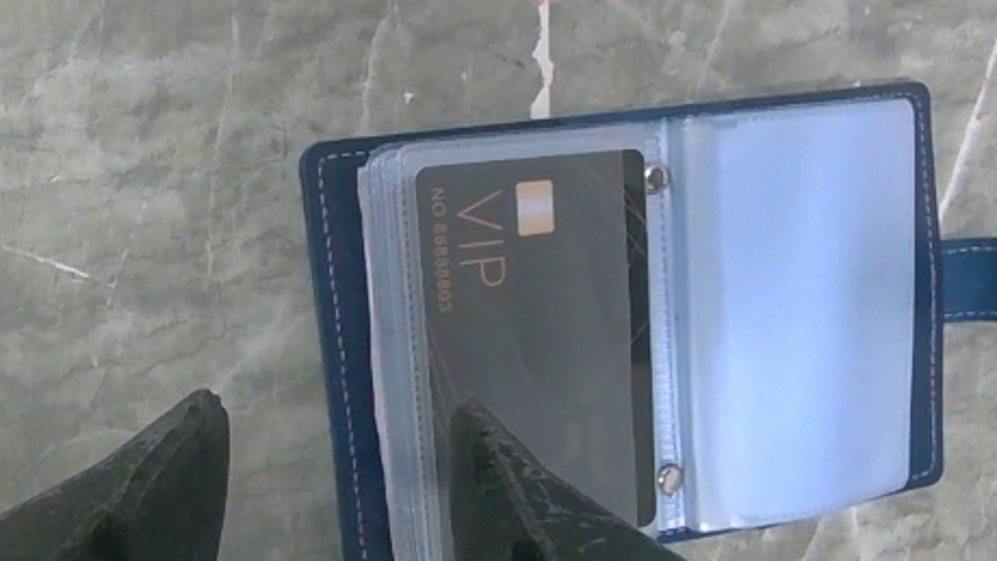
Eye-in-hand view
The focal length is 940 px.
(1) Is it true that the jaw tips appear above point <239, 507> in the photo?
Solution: yes
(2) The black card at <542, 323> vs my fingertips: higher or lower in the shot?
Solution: higher
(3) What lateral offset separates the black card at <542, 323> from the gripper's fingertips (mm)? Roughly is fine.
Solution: right by 41 millimeters
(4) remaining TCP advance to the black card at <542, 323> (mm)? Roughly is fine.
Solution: 41 millimeters
